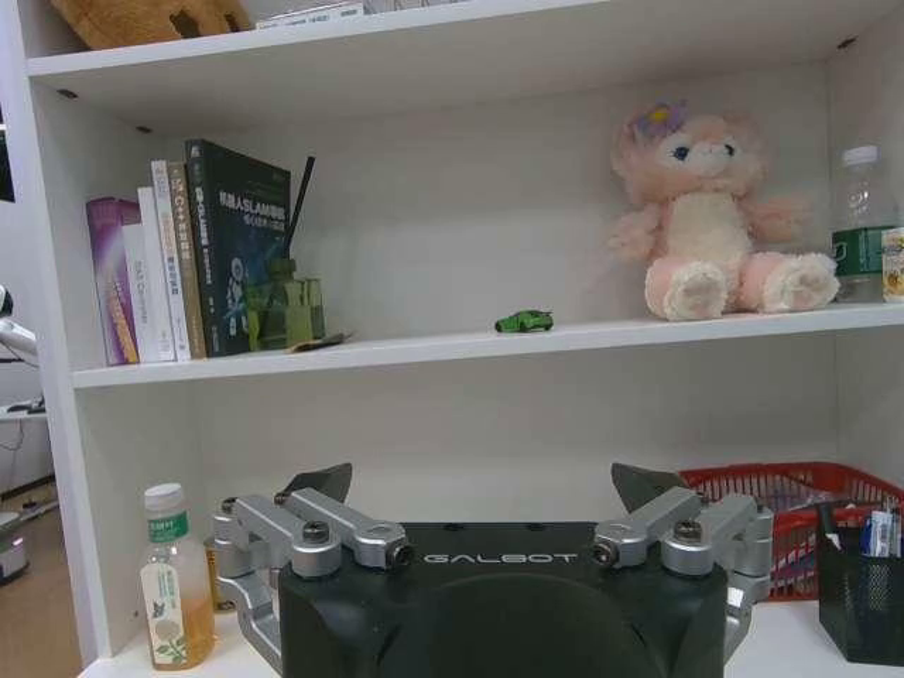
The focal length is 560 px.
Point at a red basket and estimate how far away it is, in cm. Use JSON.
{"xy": [783, 486], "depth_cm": 79.1}
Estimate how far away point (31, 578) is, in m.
2.63
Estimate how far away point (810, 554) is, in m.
0.64
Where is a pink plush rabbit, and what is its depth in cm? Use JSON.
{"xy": [692, 173], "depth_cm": 66.2}
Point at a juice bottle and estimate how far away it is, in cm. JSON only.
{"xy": [174, 571], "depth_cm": 61.6}
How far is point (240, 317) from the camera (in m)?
0.71
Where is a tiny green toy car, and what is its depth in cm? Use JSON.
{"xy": [526, 321], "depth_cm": 63.3}
